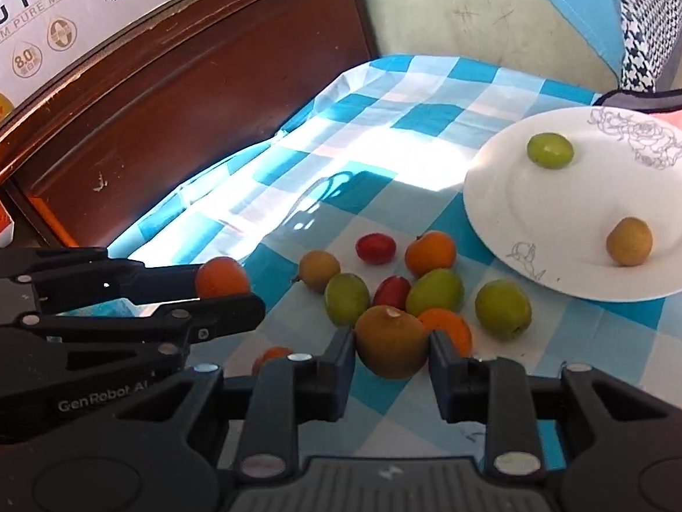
Operator: Determine if the plate near (545, 221) sits right or left of the orange near (222, 277) in the picture. Format: JSON
Robot: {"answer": "right"}
Operator: To place the green fruit near (503, 306) at the orange near (222, 277), which direction across the image would it travel, left or right? Format: JSON
Robot: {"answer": "left"}
Operator: How does the plate near (545, 221) compare with the orange near (222, 277) in distance from the camera? Answer closer or farther. Format: JSON
Robot: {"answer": "farther"}
Operator: Is the green fruit near (503, 306) over 0.016 m wide? Format: JSON
Robot: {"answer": true}
Operator: Answer up or down. In the frame, which way is the green fruit near (503, 306) from the plate near (545, 221)? Format: JSON
Robot: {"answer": "down"}
